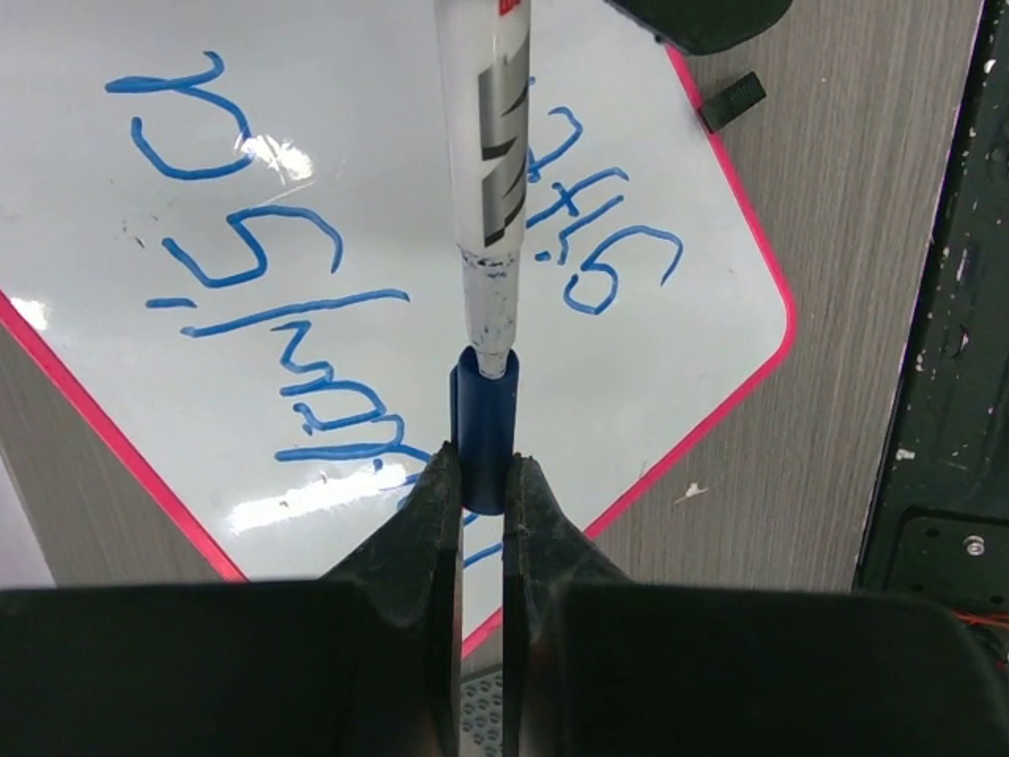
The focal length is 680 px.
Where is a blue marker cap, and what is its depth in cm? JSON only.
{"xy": [480, 395], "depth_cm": 12.1}
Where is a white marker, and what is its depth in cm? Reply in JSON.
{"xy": [475, 63], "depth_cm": 7.3}
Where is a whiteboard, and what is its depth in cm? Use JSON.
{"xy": [160, 161], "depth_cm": 22.2}
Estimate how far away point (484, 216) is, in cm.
8.8
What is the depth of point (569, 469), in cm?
29.4
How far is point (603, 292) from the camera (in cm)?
29.5
